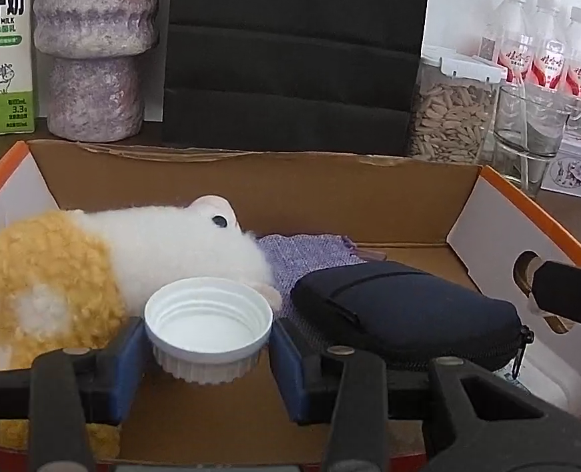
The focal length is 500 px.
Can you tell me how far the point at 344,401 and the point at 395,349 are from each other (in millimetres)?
93

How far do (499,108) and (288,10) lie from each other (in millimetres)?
256

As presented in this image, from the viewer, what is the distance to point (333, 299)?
0.695ft

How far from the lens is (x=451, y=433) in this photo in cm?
7.6

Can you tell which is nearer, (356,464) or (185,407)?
(356,464)

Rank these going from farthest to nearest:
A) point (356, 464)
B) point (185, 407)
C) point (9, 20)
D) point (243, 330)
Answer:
1. point (9, 20)
2. point (185, 407)
3. point (243, 330)
4. point (356, 464)

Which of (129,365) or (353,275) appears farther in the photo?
(353,275)

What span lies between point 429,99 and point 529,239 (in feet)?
0.841

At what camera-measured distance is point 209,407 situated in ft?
0.723

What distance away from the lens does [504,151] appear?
51.0 cm

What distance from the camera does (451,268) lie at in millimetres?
357

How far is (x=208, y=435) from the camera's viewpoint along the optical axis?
8.18 inches

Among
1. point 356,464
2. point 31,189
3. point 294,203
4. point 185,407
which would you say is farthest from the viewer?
point 294,203

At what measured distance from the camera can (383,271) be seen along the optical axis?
238 mm

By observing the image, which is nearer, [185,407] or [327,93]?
[185,407]

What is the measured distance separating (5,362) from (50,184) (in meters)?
0.176

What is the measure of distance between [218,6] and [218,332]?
38.4cm

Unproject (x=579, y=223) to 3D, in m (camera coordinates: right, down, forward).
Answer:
(0.320, -0.009, 0.483)

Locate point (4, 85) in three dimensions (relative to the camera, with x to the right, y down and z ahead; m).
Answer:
(-0.303, -0.161, 0.453)

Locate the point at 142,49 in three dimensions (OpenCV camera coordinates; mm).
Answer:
(-143, -185, 452)

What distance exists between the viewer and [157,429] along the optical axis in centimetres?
20.5

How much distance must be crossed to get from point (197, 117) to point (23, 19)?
216mm

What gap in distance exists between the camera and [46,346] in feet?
0.501
